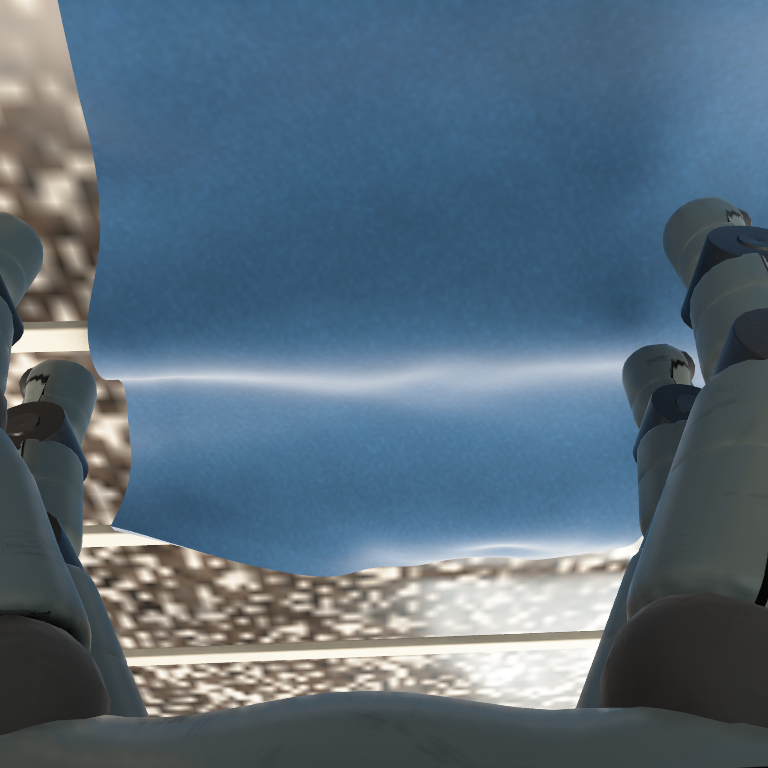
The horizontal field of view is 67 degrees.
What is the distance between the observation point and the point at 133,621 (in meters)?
0.295

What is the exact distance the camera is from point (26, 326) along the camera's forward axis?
0.545 ft

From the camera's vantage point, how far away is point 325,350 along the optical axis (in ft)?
0.549

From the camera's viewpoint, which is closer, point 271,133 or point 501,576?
point 271,133

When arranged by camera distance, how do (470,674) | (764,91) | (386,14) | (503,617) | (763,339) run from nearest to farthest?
(763,339) < (386,14) < (764,91) < (503,617) < (470,674)

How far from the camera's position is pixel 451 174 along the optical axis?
0.153 meters

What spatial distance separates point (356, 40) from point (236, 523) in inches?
6.41

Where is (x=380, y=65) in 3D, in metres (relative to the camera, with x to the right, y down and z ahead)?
(-0.001, -0.072, 0.132)

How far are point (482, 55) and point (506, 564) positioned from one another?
220 mm

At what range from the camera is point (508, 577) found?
0.931ft

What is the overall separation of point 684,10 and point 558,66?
0.026 metres

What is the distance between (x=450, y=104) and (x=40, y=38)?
102mm

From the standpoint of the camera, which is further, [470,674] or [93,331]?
[470,674]

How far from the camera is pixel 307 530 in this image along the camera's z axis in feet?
0.709

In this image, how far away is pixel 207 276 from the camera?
161 mm

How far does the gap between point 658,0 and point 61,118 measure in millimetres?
146

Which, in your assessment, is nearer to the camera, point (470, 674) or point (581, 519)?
point (581, 519)

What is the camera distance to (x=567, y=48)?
13.0 cm

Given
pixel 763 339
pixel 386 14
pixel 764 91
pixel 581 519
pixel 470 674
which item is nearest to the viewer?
pixel 763 339

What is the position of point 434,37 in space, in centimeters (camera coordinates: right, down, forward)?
(1.1, -7.5, 12.6)

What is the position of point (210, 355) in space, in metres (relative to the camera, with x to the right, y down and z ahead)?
(-0.050, -0.008, 0.166)

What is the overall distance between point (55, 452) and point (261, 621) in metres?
0.213

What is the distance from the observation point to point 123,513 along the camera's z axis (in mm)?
218
